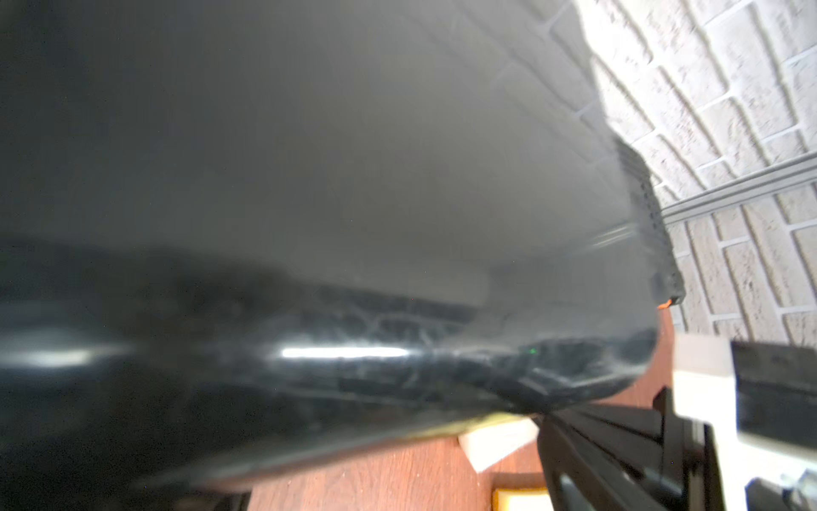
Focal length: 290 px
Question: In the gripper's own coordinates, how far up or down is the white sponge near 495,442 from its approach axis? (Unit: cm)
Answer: It's 18.2 centimetres down in the gripper's frame.

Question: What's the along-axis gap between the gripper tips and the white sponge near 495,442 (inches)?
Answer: 4.4 inches.

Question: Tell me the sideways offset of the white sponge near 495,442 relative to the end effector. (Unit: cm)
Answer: Approximately 9.1 centimetres right.

